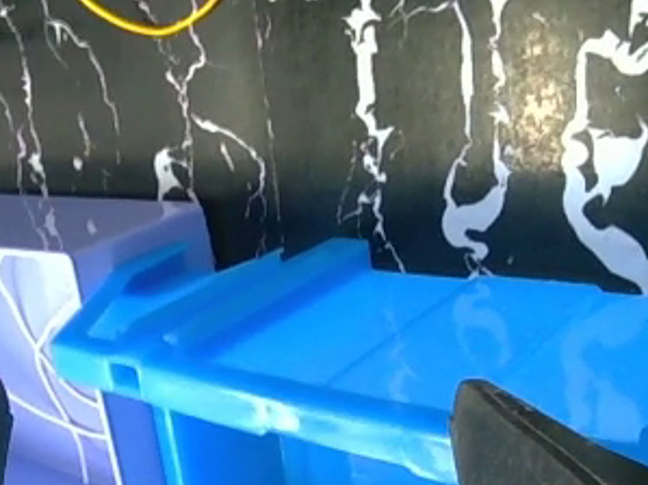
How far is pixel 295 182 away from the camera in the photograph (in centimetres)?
30.8

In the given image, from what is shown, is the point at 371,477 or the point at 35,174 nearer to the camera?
the point at 371,477

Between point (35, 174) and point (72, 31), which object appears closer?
point (72, 31)

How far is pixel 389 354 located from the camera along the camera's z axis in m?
0.216

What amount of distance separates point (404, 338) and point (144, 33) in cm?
17.4

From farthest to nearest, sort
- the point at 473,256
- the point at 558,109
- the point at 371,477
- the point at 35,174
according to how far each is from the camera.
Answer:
the point at 35,174, the point at 371,477, the point at 473,256, the point at 558,109

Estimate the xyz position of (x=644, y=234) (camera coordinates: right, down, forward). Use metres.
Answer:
(0.087, -0.002, 0.243)

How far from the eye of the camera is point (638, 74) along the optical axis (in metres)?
0.232

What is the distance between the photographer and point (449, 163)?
10.67 inches

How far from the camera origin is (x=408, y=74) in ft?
0.886

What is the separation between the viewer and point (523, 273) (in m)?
0.268

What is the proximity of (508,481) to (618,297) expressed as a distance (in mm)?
140

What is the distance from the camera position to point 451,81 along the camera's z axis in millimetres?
262

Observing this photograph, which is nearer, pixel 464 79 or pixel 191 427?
pixel 464 79

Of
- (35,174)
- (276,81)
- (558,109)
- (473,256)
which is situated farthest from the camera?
(35,174)

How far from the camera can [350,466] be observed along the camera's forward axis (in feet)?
1.078

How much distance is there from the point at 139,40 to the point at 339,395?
202 millimetres

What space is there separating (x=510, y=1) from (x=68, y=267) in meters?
0.161

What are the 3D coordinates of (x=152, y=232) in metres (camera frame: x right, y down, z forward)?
(-0.064, -0.004, 0.311)

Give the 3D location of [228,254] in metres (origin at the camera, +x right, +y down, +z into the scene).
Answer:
(-0.039, 0.005, 0.338)

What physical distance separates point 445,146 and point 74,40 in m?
0.174

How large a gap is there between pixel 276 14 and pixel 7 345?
0.260 m

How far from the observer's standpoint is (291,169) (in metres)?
0.308
